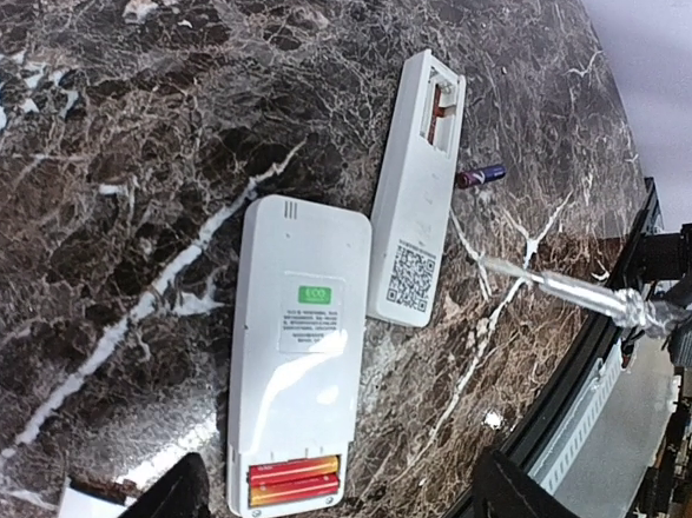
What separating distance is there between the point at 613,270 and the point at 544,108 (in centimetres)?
21.2

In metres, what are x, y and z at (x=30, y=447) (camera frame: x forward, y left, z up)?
(0.107, 0.117, -0.071)

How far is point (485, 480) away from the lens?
0.085 metres

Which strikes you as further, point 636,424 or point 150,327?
point 636,424

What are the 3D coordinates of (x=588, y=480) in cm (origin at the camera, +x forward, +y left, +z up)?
(36.9, -28.9, -26.1)

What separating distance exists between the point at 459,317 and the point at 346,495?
12.0cm

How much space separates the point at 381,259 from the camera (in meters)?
0.176

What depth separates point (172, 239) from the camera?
0.477ft

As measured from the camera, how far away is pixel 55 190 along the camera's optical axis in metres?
0.120

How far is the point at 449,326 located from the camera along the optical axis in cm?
22.9

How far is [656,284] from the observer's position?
43.7 centimetres

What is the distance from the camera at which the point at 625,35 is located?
0.467 m

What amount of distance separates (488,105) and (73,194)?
262 mm

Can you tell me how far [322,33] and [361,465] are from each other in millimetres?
225

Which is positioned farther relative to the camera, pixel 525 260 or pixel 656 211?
pixel 656 211

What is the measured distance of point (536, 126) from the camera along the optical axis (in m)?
0.304

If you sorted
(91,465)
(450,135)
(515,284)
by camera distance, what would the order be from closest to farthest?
(91,465) → (450,135) → (515,284)

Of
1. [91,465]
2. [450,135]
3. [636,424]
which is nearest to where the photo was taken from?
[91,465]

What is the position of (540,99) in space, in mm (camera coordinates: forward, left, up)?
(315, -175, 142)

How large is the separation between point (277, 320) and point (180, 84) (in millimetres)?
105

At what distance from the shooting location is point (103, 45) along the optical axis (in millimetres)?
128

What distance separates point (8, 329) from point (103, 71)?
0.105 metres

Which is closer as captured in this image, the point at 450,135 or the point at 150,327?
the point at 150,327
